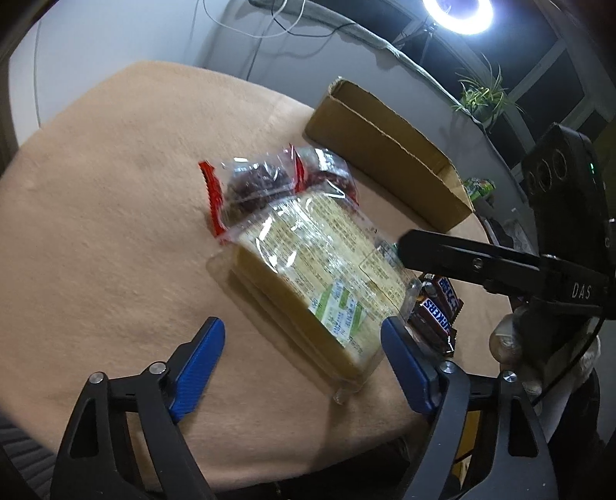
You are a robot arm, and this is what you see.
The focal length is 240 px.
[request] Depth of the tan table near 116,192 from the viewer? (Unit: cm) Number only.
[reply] 12.3
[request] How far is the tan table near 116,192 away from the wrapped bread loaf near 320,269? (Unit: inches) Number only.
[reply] 5.9
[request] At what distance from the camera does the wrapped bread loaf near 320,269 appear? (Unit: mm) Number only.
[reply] 129
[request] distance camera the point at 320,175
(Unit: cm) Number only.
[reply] 18.7
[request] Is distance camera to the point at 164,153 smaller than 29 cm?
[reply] Yes.
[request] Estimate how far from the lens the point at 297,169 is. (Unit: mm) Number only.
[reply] 175
